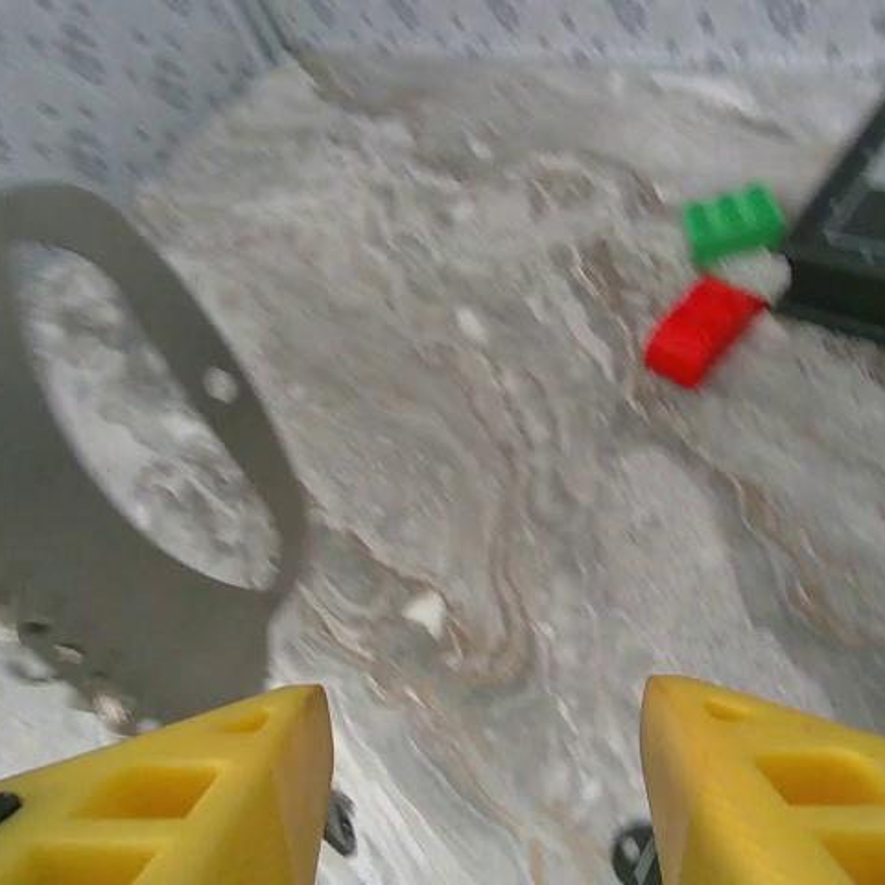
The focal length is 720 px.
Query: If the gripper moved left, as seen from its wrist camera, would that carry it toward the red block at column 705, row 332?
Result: no
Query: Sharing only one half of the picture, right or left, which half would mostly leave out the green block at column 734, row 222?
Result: left
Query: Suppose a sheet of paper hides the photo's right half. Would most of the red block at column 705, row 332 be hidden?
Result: yes
